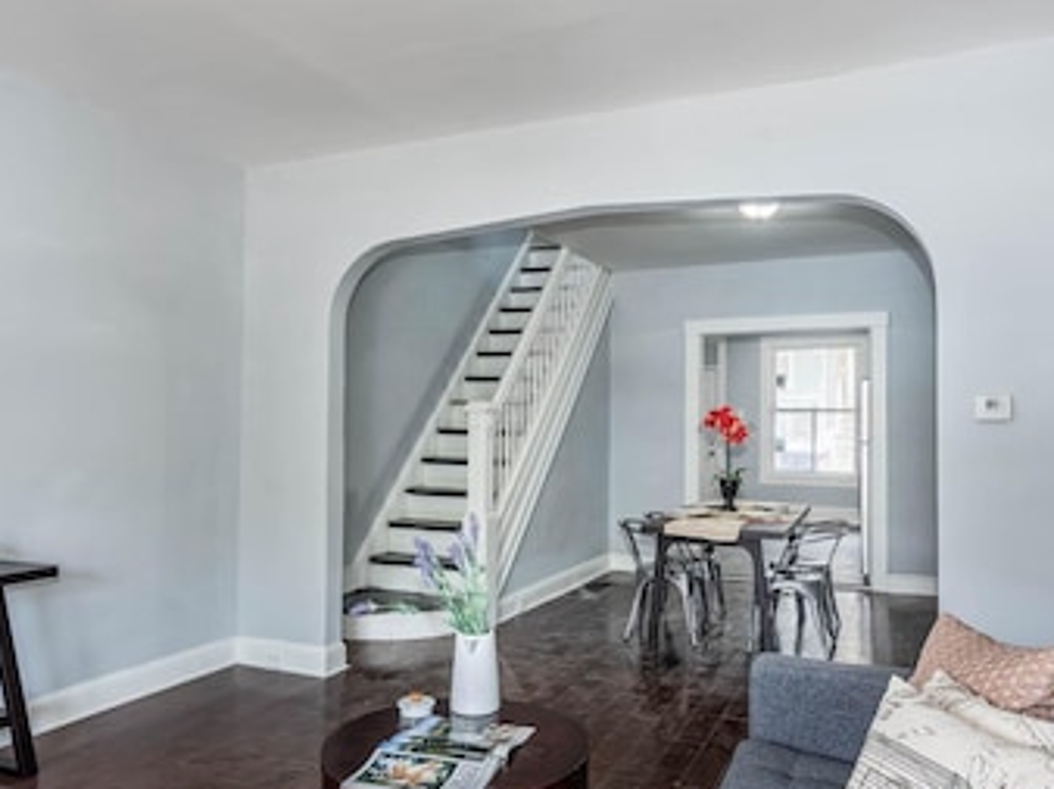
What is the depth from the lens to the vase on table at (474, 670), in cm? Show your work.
Edge pixels: (473, 633), (473, 721)
Physical span parallel to the image plane ≈ 21.7 cm
Span in the image = 721 - 633 = 88 px
Focal length ≈ 950 px
Distance from the camera = focal length * physical span / span in the image = 950 * 21.7 / 88 = 234.3 cm
